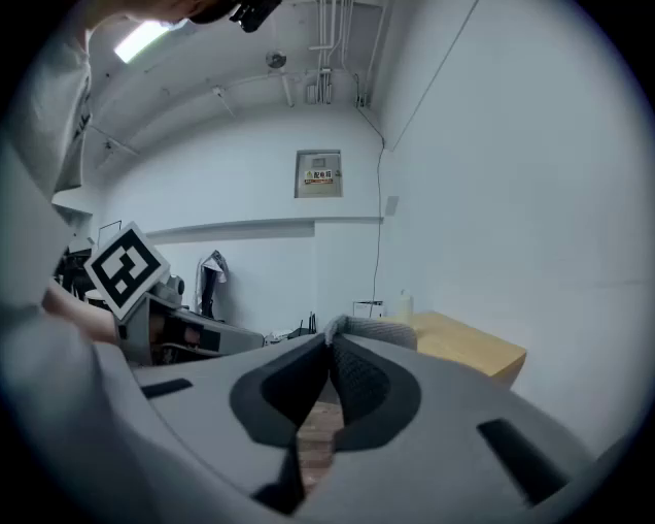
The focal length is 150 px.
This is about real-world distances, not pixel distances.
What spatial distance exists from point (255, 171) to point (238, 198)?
0.330 meters

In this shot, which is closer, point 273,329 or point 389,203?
point 389,203

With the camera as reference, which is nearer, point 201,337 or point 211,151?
point 201,337

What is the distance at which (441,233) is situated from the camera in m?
0.758

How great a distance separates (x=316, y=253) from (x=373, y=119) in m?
1.706

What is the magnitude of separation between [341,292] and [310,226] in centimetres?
70.1

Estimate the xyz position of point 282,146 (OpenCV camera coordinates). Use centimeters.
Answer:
(-47.8, -121.2, 138.2)

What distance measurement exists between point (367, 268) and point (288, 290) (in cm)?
77.7

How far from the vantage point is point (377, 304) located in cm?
141.5

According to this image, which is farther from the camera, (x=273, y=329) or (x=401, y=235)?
(x=273, y=329)

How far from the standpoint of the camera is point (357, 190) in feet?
4.490

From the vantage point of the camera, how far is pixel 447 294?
72.1 cm

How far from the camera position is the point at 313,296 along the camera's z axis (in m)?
1.480

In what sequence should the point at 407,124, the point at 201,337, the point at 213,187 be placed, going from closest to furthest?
1. the point at 201,337
2. the point at 407,124
3. the point at 213,187

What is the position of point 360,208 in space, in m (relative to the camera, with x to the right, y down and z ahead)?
(0.308, -0.488, 1.364)

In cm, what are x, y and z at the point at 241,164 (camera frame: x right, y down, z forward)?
(-92.3, -103.6, 137.2)

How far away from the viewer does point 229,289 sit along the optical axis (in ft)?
4.827

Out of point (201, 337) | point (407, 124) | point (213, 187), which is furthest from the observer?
point (213, 187)

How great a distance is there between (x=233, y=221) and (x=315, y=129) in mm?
1319

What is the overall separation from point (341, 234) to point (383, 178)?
2.188ft

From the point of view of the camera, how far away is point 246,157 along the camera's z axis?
4.513 feet

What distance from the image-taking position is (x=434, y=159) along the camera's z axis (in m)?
0.715

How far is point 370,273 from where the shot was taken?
55.48 inches
